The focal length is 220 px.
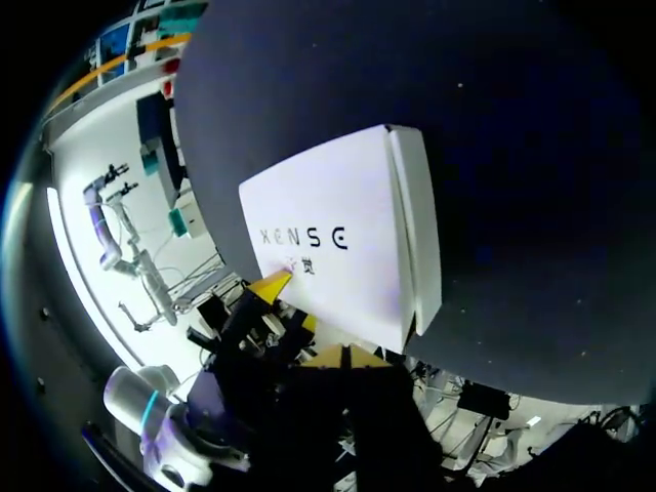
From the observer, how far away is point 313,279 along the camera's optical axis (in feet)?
0.59

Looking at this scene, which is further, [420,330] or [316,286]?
[316,286]

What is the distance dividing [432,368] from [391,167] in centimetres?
121.0

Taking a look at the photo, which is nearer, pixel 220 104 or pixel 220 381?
pixel 220 381

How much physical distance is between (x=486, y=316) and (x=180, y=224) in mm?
2875

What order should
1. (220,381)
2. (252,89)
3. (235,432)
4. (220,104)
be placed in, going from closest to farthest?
(235,432)
(220,381)
(252,89)
(220,104)

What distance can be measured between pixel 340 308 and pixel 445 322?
0.335 feet

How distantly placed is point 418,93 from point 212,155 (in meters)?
0.39

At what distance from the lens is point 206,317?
62.44 inches

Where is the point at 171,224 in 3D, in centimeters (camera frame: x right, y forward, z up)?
(-210.4, 199.7, 45.9)

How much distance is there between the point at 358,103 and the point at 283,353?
238 mm

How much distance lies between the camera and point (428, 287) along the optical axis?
0.14m

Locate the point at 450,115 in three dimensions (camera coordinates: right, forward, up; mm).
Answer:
(64, 94, 87)

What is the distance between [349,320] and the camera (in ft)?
0.56

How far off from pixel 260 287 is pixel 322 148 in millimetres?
127

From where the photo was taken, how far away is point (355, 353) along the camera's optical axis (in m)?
0.10

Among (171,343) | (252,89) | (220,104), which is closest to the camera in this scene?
(252,89)

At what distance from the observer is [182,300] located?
4.502ft

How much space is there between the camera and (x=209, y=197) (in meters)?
0.45

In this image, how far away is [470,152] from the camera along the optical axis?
99 millimetres

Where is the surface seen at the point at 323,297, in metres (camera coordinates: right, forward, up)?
(-0.016, 0.182, -0.030)

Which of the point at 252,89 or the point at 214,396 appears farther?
the point at 252,89

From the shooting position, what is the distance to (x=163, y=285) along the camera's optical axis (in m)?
1.33
